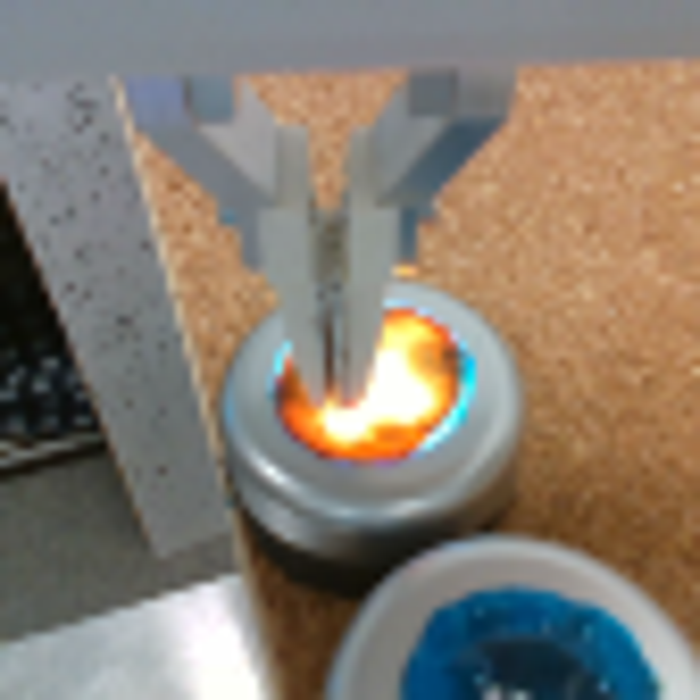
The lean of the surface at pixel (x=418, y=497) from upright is 50°.
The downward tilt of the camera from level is 51°.
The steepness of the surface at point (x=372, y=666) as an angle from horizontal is 13°.
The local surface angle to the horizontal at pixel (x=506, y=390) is 21°.
